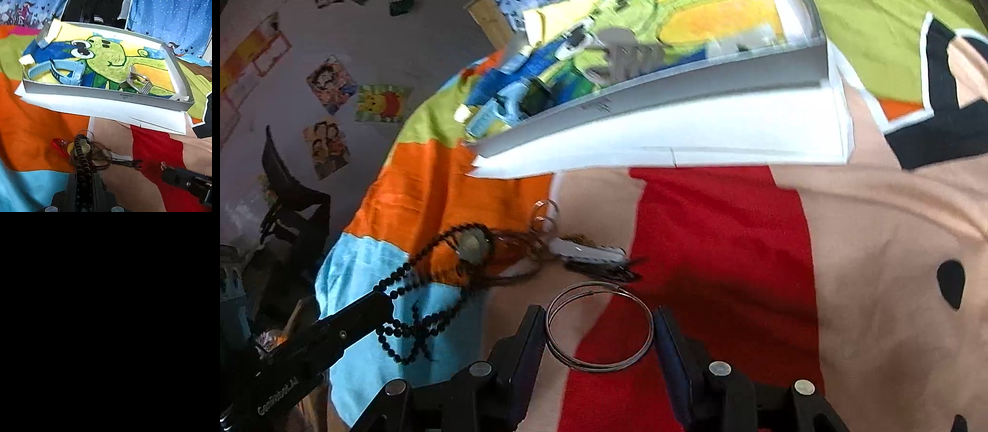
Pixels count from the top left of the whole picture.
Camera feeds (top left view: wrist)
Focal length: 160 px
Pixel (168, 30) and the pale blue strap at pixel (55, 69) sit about 106.0 cm from each other.
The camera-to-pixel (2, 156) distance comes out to 16.0 cm.
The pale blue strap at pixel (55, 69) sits 27.9 cm from the camera.
